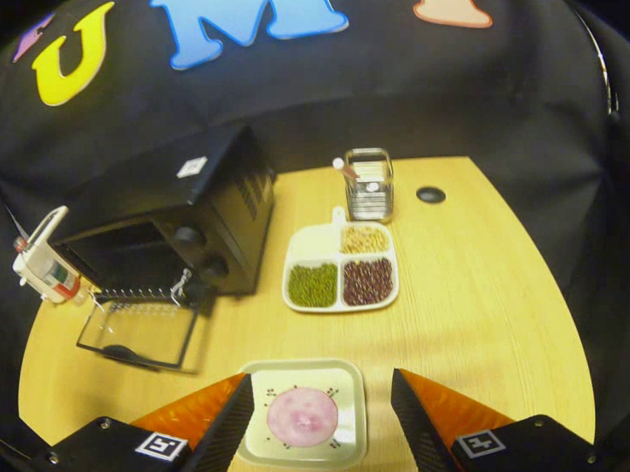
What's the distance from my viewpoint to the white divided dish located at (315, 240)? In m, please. 0.417
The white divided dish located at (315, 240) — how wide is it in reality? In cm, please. 15.9
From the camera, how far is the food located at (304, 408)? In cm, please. 26.0
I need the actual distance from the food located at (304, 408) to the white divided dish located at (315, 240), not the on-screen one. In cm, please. 26.8
